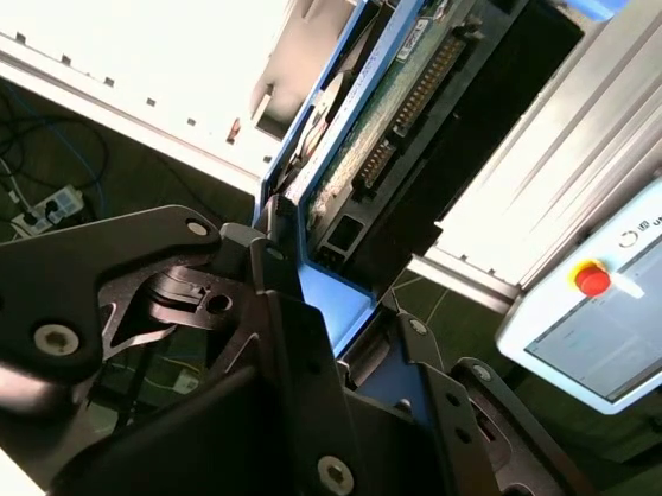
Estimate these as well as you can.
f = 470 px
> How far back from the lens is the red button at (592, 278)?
18.2 inches
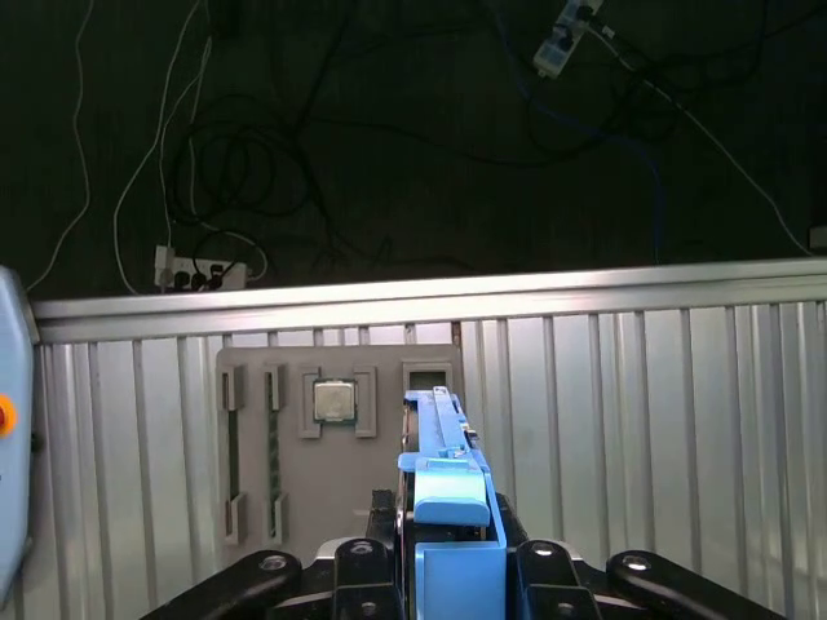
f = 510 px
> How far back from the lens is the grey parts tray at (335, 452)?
17.1 inches
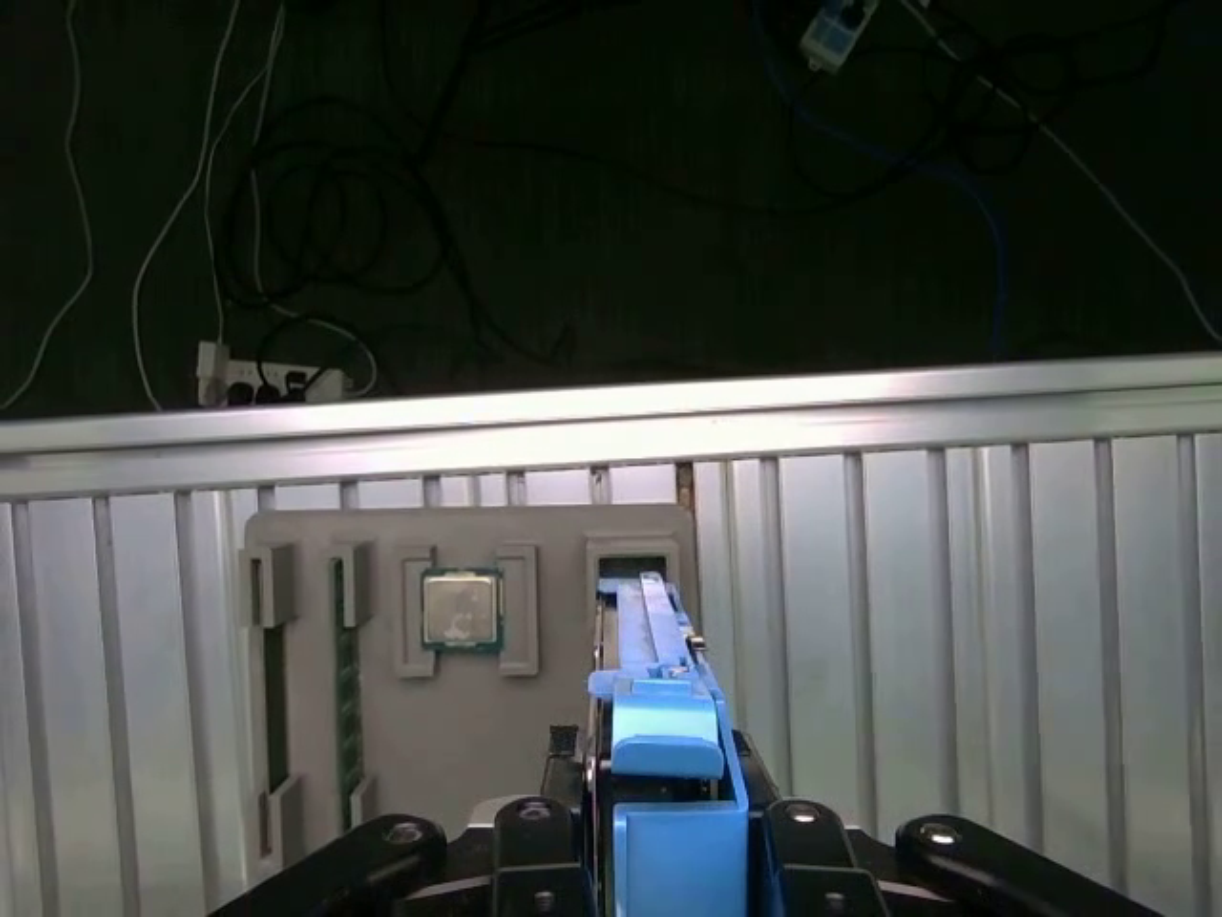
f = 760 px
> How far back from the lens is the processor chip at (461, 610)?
13.3 inches
